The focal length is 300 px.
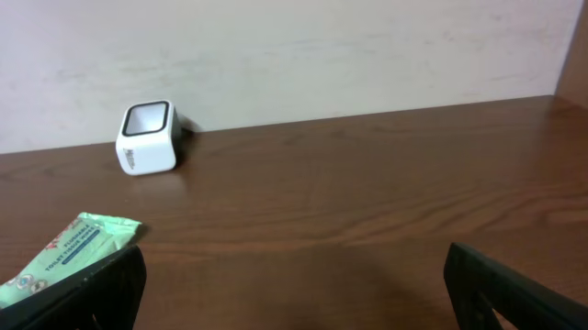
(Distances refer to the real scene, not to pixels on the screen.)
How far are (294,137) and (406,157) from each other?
0.20 m

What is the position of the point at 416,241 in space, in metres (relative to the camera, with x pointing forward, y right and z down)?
(0.305, 0.129, 0.080)

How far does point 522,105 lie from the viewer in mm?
549

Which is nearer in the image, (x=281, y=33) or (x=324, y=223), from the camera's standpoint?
(x=324, y=223)

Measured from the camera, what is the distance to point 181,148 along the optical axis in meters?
0.55

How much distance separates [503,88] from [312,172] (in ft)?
1.44

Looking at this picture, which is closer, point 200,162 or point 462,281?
point 462,281

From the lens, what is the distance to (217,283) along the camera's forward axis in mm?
289

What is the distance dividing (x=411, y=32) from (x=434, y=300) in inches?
17.73

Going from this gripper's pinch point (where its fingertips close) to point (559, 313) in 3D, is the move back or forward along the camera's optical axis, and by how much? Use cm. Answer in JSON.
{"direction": "back", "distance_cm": 3.8}

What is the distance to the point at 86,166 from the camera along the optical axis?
540 mm

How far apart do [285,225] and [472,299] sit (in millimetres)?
274

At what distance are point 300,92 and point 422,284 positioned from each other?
406 mm

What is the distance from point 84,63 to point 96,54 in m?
0.03

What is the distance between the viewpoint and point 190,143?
57.4cm

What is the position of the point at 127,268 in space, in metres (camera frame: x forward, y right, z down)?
(0.084, -0.046, 0.030)

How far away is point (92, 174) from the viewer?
1.674ft

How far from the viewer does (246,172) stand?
0.46 m

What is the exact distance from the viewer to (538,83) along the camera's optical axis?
57.3 centimetres

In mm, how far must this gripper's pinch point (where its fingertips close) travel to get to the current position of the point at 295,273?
207

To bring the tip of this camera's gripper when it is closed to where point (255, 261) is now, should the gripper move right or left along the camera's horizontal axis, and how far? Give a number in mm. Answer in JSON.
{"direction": "left", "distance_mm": 36}

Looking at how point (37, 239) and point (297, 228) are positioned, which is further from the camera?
point (37, 239)

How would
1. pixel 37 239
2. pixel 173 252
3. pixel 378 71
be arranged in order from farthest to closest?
1. pixel 378 71
2. pixel 37 239
3. pixel 173 252

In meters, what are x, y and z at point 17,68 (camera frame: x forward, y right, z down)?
(0.541, -0.500, -0.175)

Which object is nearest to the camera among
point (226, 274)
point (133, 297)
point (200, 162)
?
point (133, 297)

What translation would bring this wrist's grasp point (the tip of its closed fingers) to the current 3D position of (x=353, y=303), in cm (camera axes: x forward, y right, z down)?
(16.0, 5.3, 8.6)

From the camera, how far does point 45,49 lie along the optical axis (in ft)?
1.73
